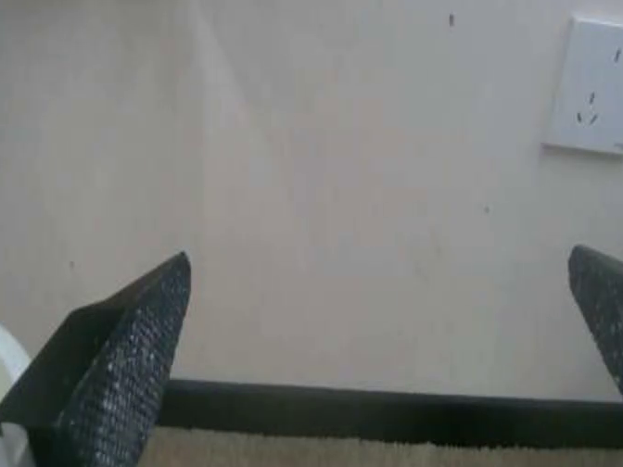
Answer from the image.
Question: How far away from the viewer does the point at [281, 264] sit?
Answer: approximately 491 millimetres

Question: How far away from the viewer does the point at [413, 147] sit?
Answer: approximately 431 millimetres

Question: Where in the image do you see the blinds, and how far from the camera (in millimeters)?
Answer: blinds not found

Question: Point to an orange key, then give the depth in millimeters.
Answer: orange key not visible

